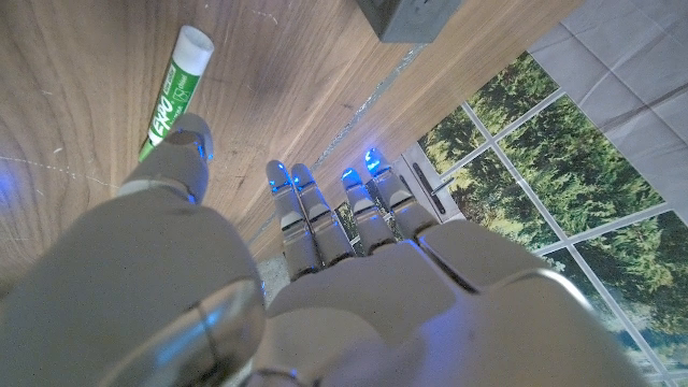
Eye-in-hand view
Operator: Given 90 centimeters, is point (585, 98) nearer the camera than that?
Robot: yes
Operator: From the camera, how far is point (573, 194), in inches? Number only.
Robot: 15.0
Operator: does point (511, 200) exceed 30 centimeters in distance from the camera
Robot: yes
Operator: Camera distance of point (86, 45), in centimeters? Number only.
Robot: 13.2
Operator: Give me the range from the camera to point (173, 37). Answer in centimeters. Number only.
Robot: 14.8
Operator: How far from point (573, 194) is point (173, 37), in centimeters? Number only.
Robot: 53.4
